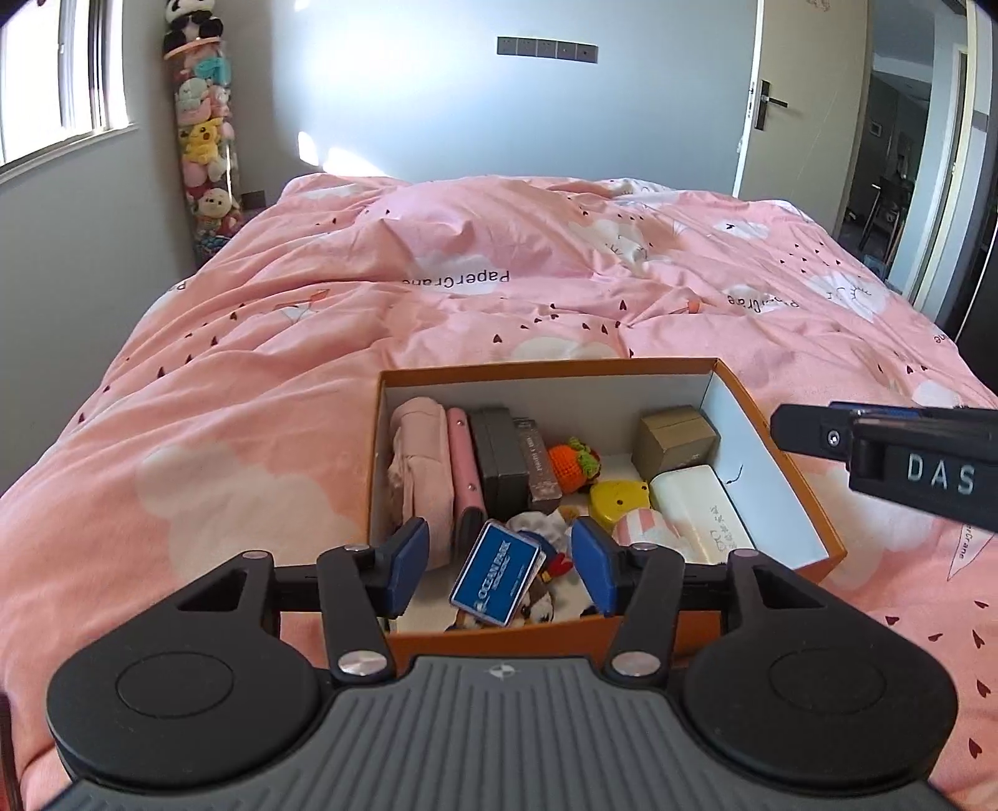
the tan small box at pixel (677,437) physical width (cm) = 6
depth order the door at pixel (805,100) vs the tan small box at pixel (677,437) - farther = door
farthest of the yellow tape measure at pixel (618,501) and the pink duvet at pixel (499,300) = pink duvet
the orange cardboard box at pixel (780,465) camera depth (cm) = 31
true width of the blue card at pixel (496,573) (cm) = 4
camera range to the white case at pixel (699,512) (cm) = 37
